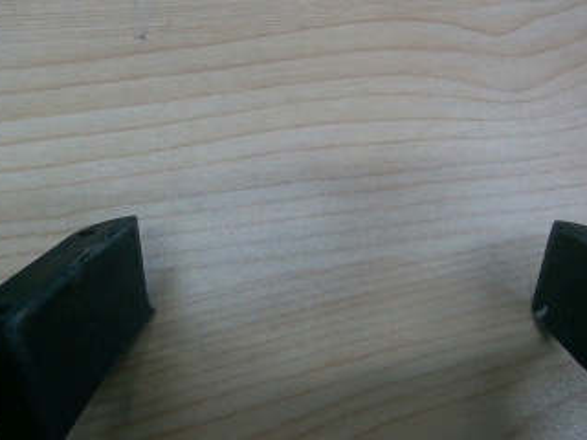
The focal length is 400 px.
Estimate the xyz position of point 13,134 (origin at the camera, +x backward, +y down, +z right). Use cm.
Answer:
(-11.8, -2.5, -8.2)

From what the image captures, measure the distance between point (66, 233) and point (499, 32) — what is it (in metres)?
0.148

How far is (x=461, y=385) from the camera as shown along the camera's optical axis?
8.7 cm

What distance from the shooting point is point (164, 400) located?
8.7 cm

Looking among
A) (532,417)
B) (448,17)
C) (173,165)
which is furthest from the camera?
(448,17)

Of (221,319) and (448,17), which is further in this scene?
(448,17)

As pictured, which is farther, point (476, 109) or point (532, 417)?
point (476, 109)

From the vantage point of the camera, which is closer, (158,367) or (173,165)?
(158,367)

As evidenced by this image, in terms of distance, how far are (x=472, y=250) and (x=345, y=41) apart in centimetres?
7.9

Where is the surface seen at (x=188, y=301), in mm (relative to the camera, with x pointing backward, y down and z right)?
(-96, 20, -25)

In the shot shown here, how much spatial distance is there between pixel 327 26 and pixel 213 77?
0.043 metres

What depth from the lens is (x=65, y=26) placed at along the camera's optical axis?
136 millimetres

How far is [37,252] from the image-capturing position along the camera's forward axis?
0.102 metres

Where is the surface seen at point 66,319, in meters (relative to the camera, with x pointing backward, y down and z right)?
(-0.062, 0.015, -0.035)

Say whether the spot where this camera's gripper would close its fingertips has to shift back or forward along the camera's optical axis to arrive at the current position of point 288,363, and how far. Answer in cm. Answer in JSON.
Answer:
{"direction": "back", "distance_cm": 2.3}

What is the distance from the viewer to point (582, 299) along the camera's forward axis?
0.072 meters

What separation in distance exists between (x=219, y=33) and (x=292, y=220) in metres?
0.073

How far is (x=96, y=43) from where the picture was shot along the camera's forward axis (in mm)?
133

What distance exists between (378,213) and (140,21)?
105 millimetres

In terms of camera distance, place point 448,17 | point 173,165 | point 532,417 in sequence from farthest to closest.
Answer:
point 448,17 → point 173,165 → point 532,417

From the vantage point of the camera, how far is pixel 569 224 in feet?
0.253

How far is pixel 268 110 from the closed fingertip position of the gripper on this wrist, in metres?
0.045

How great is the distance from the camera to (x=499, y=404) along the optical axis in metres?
0.086

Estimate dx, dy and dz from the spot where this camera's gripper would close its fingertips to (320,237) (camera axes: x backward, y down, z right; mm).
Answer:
(11, -3, -5)

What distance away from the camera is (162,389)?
0.088 meters

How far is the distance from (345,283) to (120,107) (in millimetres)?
85

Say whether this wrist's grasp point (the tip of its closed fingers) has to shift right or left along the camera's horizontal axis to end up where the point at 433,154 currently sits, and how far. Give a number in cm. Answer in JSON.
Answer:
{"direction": "right", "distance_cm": 2.8}
